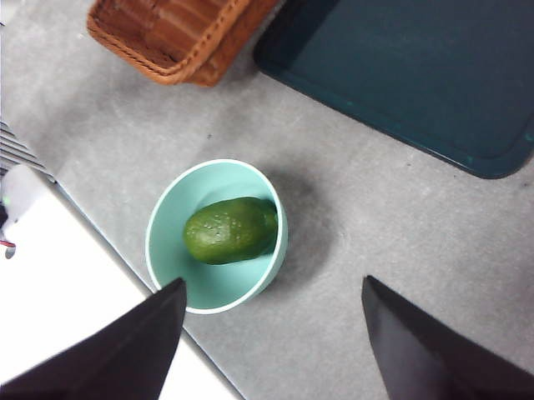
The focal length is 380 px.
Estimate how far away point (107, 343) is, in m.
0.082
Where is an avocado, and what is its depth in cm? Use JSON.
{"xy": [232, 230], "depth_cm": 28.8}
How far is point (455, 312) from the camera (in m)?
0.260
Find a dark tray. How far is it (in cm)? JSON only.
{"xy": [418, 75], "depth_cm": 31.7}
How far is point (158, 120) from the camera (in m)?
0.424
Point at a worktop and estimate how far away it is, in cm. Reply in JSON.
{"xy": [392, 225], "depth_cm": 29.3}
